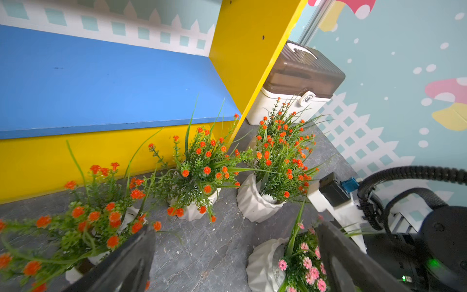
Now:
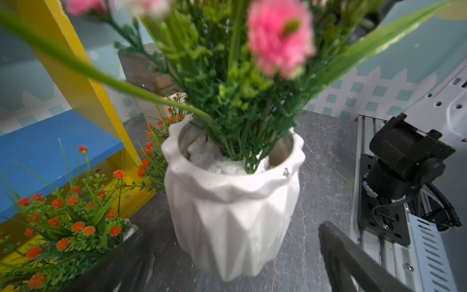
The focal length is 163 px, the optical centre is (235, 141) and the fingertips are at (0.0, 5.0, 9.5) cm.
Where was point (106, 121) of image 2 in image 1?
[243, 97]
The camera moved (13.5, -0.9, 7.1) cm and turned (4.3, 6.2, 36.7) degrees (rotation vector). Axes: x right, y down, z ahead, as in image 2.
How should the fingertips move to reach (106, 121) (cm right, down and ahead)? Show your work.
In image 1: (243, 97)
Lens distortion: small
With the camera's turn undone = (243, 97) rotated by (-4.3, -6.2, -36.7) degrees = (203, 118)
Shift in x = 203 - 106 = 97 px
Pixels from centre = 203 - 235 = -32 px
Depth = (focal length * move right - pixels from centre * move ahead) / shift = (163 * 13.5 - (-32) * 7.1) / 97 = (2200.5 - (-227.2)) / 97 = 2427.7 / 97 = 25.0 cm
Right of the camera ≈ -19.8 cm
Down from the camera ≈ -2.9 cm
From the fingertips = (right, down, depth) - fingertips = (-19.8, -2.9, 25.0) - (0.0, 5.0, 9.5) = (-19.8, -7.9, 15.5) cm
If I closed now, would that point be between the fingertips? no
